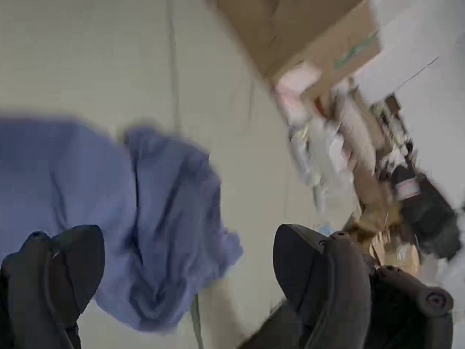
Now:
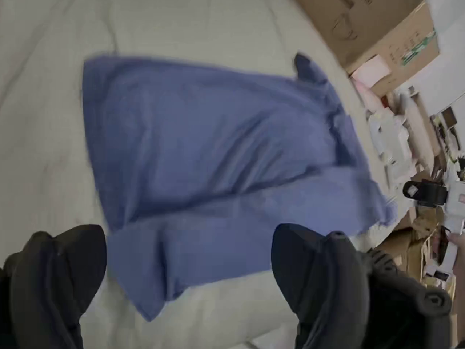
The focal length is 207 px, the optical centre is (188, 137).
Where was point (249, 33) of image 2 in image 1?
[124, 71]
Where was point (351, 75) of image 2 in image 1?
[275, 85]
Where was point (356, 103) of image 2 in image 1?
[278, 120]
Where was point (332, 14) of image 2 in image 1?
[254, 17]
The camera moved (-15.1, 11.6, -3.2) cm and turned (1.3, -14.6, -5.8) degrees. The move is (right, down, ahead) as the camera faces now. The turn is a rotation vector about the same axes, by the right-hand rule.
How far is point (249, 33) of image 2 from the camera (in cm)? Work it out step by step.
Same point in image 1: (124, 71)
Lens distortion: too large to triangulate
Depth ≈ 42.6 cm
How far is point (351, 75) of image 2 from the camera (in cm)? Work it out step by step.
Same point in image 1: (275, 85)
Lens distortion: too large to triangulate
Depth ≈ 64.9 cm
